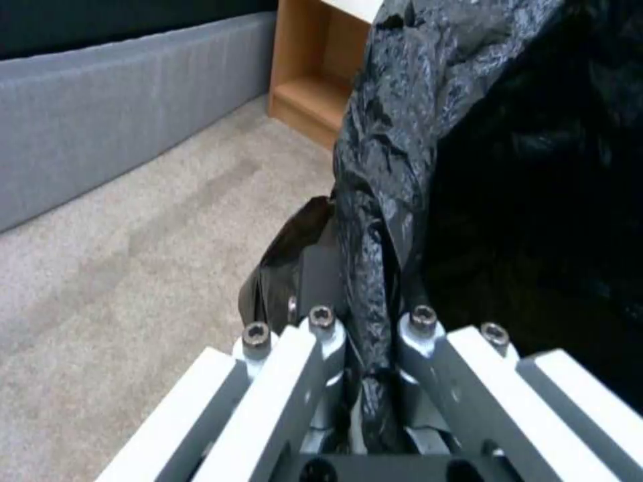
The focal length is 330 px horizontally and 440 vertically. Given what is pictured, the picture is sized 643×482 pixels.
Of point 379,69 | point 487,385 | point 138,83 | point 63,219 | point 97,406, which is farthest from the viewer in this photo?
point 138,83

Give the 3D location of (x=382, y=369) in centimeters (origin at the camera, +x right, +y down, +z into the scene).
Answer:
(1.8, 2.9, 9.5)

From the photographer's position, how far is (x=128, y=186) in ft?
2.117

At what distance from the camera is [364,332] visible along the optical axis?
10.0 cm

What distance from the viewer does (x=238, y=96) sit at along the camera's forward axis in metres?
0.918

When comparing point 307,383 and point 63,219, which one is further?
point 63,219

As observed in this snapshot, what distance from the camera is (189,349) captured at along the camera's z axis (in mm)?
475

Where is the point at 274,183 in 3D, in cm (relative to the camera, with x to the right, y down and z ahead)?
(-10.8, -9.7, 77.6)

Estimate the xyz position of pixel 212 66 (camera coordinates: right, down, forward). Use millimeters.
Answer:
(-263, -315, 793)

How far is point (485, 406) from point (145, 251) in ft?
1.955

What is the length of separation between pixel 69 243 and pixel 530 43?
2.108ft

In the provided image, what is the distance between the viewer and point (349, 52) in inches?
43.54

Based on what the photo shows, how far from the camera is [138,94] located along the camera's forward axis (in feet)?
2.078

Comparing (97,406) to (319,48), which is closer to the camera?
(97,406)

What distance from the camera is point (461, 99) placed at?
123mm

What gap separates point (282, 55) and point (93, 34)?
47.8 cm

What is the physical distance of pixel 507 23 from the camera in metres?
0.128

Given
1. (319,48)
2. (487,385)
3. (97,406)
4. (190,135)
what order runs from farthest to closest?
(319,48) → (190,135) → (97,406) → (487,385)

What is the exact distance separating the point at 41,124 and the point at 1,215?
0.121 meters

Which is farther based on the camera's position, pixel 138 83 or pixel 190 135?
pixel 190 135

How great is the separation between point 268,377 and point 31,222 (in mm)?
657

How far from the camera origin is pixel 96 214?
582 millimetres

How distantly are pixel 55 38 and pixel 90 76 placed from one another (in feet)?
0.184
